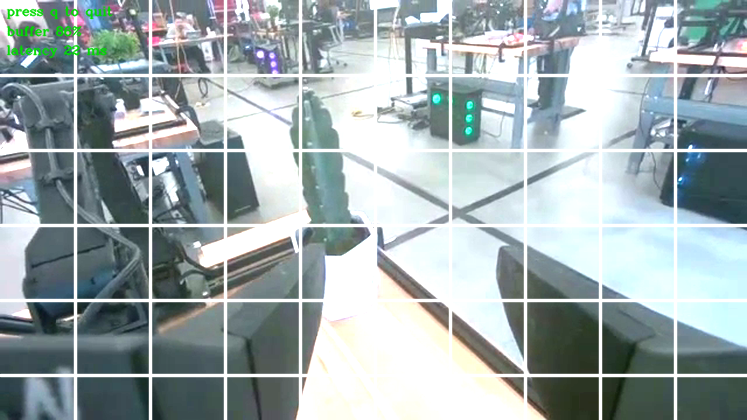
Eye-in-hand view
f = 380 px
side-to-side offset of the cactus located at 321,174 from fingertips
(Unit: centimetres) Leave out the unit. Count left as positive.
8.3
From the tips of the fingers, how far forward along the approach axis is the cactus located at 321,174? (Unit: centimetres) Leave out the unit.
41.9
